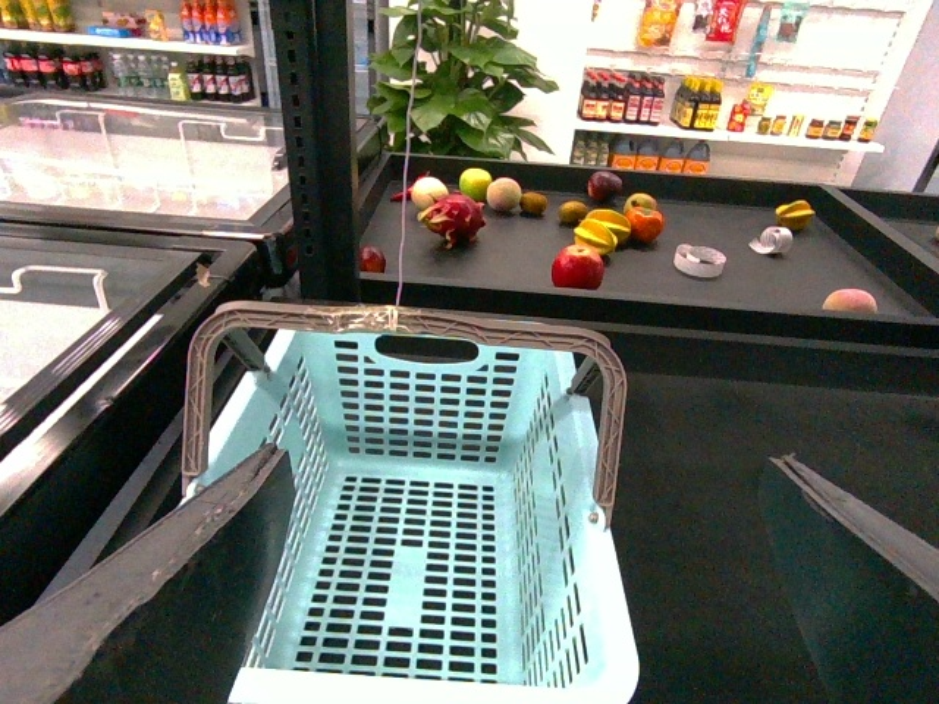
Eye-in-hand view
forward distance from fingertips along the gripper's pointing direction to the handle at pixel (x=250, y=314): 10.3 in
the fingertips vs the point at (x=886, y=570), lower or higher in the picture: Higher
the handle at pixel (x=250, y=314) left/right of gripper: Left
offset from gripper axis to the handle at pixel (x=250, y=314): Left: 6.0 in; down: 3.8 in
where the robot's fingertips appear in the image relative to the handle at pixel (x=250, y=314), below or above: Below
